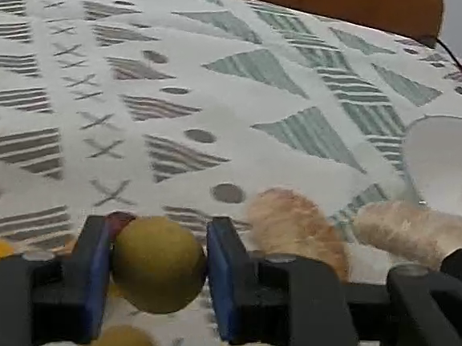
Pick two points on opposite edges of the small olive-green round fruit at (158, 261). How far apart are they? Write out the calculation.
Actual size ≈ 2.2 cm
Edges: (158, 216), (158, 313)
Size in the image = 313 − 216 = 97 px
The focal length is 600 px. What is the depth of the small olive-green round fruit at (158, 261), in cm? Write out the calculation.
Distance from the camera = focal length × actual size / size in the image = 600 × 2.2 / 97 = 13.6 cm
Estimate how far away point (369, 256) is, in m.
0.285
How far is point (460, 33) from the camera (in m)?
1.241
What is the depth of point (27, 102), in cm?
31.9
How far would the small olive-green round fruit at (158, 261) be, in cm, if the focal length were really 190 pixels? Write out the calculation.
Distance from the camera = focal length × actual size / size in the image = 190 × 2.2 / 97 = 4.3 cm
